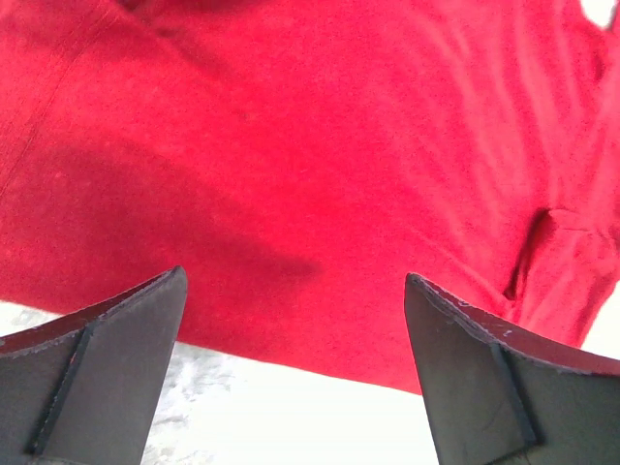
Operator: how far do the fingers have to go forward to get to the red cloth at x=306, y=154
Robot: 3.5 in.
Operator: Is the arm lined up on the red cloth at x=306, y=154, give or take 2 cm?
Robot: Yes.
